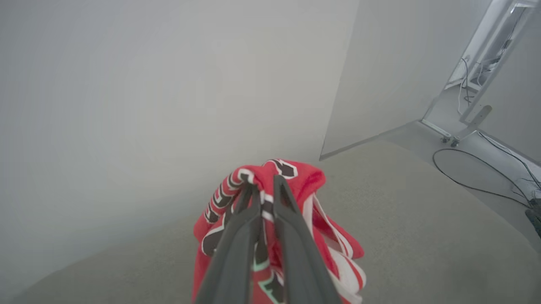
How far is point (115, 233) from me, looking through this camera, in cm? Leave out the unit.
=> 58.9
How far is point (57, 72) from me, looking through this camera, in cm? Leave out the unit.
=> 32.8
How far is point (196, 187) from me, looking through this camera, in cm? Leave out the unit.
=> 64.9
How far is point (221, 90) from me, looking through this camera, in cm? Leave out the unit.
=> 50.3
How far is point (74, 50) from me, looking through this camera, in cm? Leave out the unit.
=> 32.4
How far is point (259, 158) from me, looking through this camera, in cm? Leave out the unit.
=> 71.9
